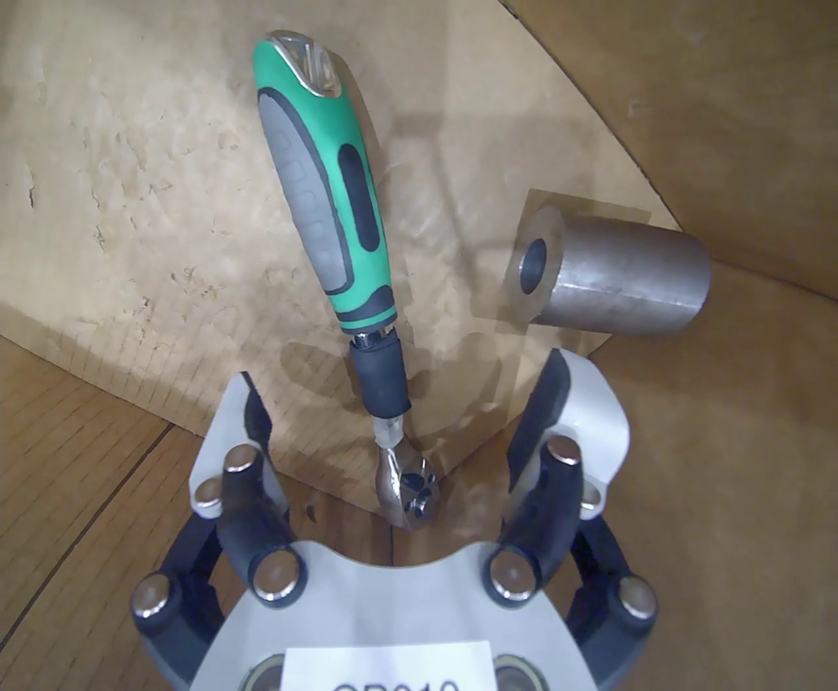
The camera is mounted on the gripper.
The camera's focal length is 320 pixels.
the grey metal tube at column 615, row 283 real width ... 3.8 cm
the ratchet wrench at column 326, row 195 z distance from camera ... 8.9 cm
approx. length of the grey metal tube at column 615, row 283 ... 6.6 cm
